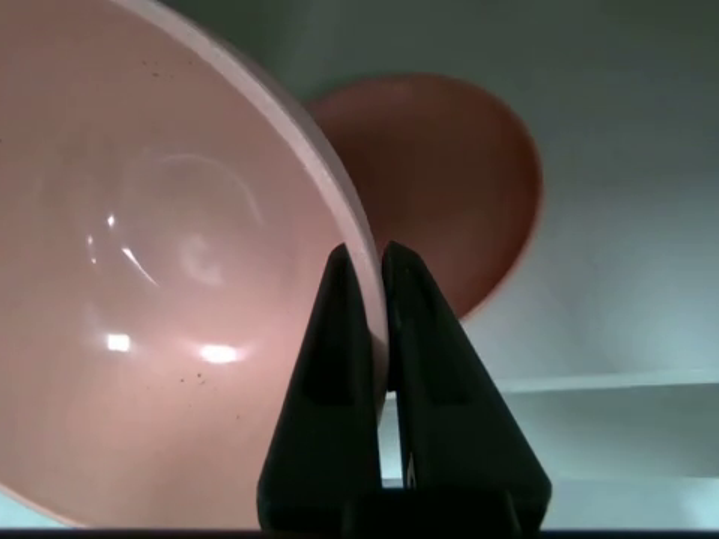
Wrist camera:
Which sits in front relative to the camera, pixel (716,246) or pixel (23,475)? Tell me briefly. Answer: Looks like pixel (23,475).
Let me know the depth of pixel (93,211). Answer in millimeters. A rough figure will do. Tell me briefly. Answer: Roughly 154 mm from the viewpoint.
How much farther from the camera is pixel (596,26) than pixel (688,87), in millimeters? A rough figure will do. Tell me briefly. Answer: By about 36 mm.
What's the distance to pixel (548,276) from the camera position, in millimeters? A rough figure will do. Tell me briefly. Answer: I'd estimate 210 mm.
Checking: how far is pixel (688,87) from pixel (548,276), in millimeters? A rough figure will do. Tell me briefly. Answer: Around 122 mm.
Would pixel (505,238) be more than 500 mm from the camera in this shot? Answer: no
